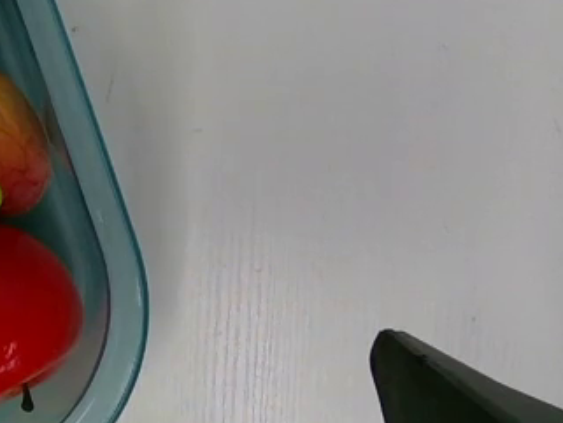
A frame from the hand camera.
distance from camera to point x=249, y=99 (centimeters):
34.3
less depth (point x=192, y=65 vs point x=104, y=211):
point x=104, y=211
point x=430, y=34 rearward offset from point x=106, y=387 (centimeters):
10.8
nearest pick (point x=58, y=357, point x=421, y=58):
point x=58, y=357
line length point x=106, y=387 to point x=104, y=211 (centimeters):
6.9
